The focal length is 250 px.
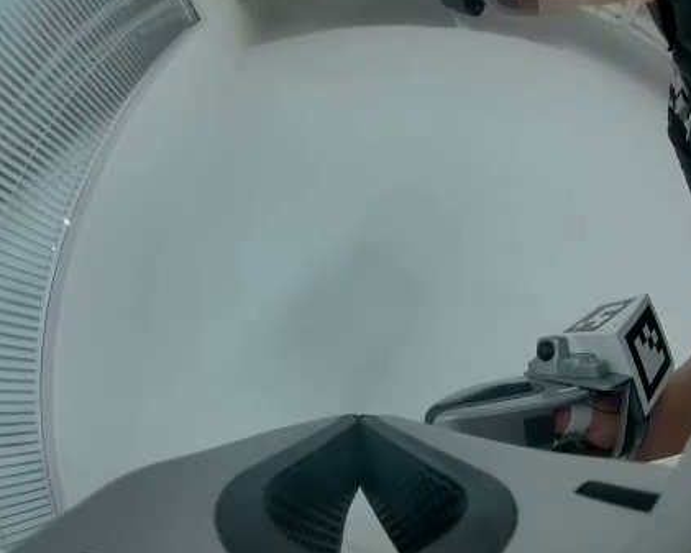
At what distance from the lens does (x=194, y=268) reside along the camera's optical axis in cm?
67.9

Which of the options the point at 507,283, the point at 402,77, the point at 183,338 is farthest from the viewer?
the point at 402,77

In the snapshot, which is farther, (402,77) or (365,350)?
(402,77)

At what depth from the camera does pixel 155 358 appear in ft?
2.09

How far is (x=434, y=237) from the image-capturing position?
1.913 ft

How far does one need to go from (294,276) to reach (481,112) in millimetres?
800

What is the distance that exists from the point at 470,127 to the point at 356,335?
71.9cm

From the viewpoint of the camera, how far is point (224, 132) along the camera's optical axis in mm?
821

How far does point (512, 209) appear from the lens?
1.876ft

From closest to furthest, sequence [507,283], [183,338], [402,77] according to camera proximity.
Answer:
[507,283], [183,338], [402,77]

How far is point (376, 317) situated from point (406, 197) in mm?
322

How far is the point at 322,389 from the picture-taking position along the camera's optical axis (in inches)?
20.92

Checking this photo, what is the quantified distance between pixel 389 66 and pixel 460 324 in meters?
0.97

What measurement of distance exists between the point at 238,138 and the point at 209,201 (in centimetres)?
25.6

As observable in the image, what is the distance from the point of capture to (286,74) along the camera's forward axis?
2.869 feet

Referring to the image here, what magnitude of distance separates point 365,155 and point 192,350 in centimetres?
73.4

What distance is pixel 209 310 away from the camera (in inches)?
25.02

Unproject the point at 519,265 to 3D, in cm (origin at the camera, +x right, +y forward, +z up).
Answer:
(42.8, 52.9, 3.4)

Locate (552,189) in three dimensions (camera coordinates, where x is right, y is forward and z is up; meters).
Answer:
(0.599, 0.571, 0.267)

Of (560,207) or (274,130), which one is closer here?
(560,207)

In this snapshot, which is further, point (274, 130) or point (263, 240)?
point (274, 130)

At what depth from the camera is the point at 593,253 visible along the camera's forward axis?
1.656 ft

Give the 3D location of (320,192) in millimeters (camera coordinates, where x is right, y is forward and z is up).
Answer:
(-69, 669, 231)
